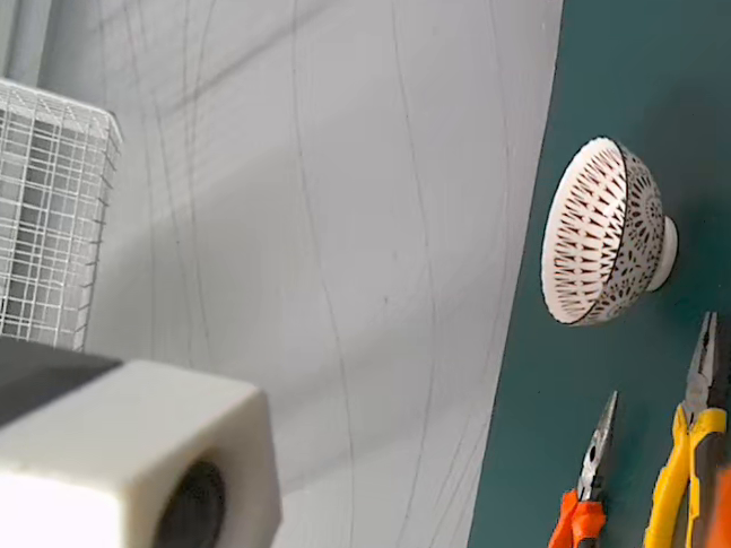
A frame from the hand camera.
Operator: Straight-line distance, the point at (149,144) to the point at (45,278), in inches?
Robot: 5.4 in
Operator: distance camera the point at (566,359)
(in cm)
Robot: 58.3 cm
